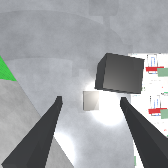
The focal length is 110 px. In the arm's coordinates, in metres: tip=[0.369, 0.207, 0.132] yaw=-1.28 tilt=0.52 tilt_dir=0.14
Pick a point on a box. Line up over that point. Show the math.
Box: at (120, 74)
Spot straight below the gripper: (87, 98)
Gap right in the picture ≈ 0.053 m
Gap up in the picture ≈ 0.046 m
Picture right, in the arm's axes = (cos(yaw), sin(yaw)) = (cos(-1.28), sin(-1.28)) = (0.287, -0.958)
Picture up, in the arm's axes = (-sin(yaw), cos(yaw)) = (0.958, 0.287)
Move = gap right × picture right + gap up × picture up = 0.053 × (0.287, -0.958) + 0.046 × (0.958, 0.287) = (0.059, -0.038) m
Target = tip + move = (0.369, 0.207) + (0.059, -0.038) = (0.428, 0.169) m
Distance to move = √(0.059² + (-0.038)²) = 0.070 m
Already lined up (within 0.02 m)? 0.070 ≥ 0.02, so no
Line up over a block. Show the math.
Block: at (91, 100)
Spot straight below the gripper: (87, 98)
Gap right in the picture ≈ 0.010 m
Gap up in the picture ≈ -0.006 m
Picture right, in the arm's axes = (cos(yaw), sin(yaw)) = (cos(-1.28), sin(-1.28)) = (0.287, -0.958)
Picture up, in the arm's axes = (-sin(yaw), cos(yaw)) = (0.958, 0.287)
Move = gap right × picture right + gap up × picture up = 0.010 × (0.287, -0.958) + (-0.006) × (0.958, 0.287) = (-0.003, -0.011) m
Target = tip + move = (0.369, 0.207) + (-0.003, -0.011) = (0.366, 0.196) m
Distance to move = √((-0.003)² + (-0.011)²) = 0.011 m
Already lined up (within 0.02 m)? 0.011 < 0.02, so yes
